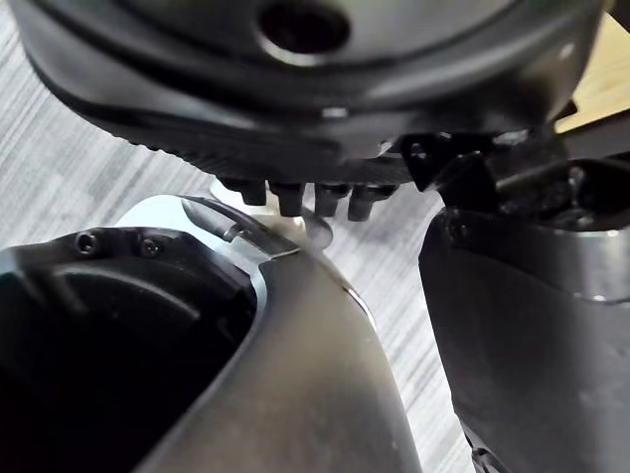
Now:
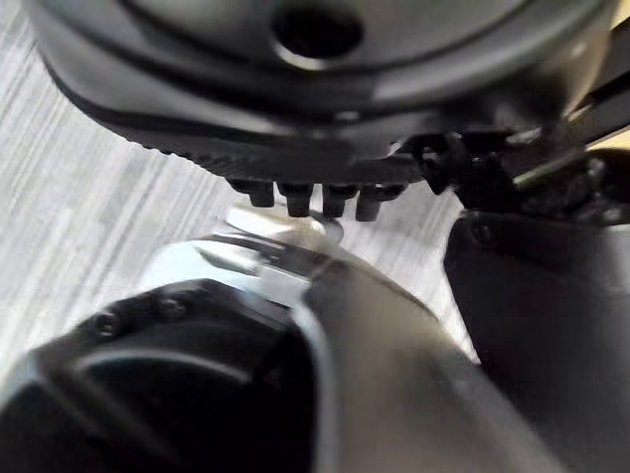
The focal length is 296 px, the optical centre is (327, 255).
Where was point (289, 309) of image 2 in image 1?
on the gripper
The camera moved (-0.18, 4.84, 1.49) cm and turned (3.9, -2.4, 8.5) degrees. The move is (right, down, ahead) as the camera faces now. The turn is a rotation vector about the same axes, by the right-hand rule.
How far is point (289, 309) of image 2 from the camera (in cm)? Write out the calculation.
In image 1: it moves with the camera, so can't triangulate
Depth by eye: about 6.5 cm
